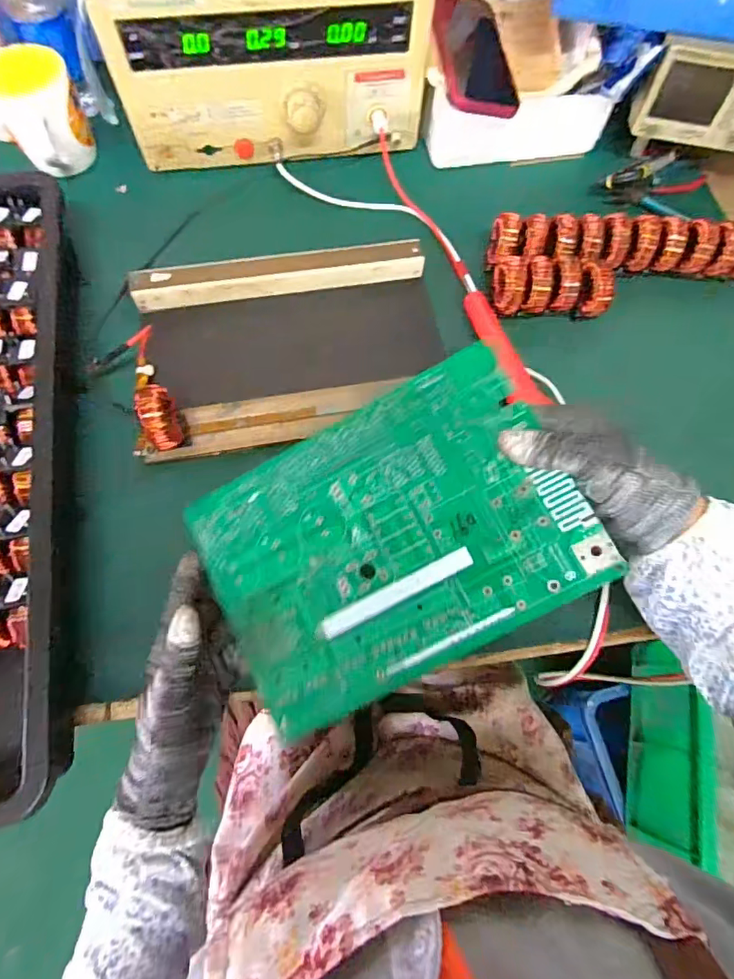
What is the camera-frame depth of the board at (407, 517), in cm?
36.4
